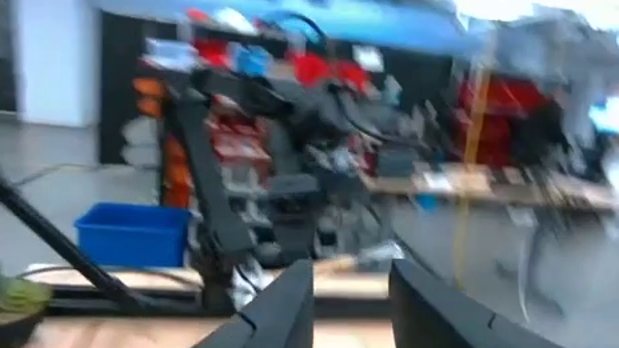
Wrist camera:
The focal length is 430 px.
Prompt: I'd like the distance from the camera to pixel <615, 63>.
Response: 16.0 feet

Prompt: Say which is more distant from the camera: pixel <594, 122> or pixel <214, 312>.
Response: pixel <594, 122>

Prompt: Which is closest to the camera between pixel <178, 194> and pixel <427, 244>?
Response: pixel <178, 194>

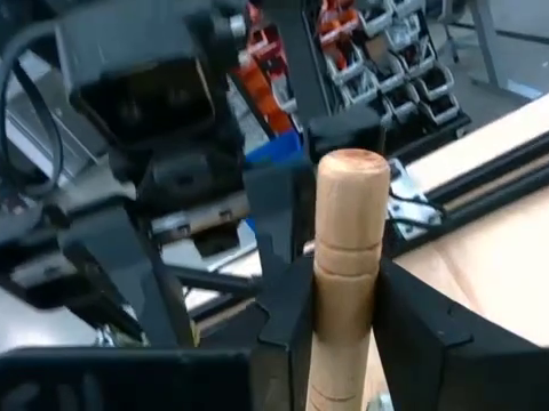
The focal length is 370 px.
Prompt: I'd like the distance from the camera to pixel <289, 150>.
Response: 7.6 feet

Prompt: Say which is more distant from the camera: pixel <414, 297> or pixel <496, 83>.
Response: pixel <496, 83>

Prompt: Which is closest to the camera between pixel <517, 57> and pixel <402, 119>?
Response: pixel <402, 119>

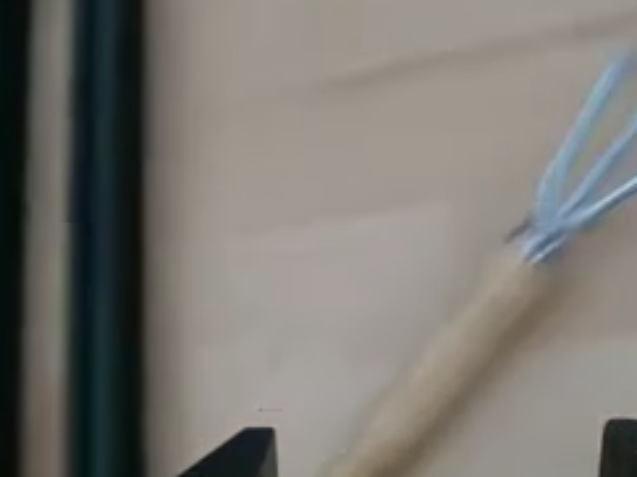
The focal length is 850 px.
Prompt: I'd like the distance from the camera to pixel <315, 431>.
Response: 0.9 feet

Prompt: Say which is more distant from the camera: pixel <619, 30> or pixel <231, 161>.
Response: pixel <231, 161>

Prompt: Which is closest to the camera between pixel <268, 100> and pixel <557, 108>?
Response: pixel <557, 108>

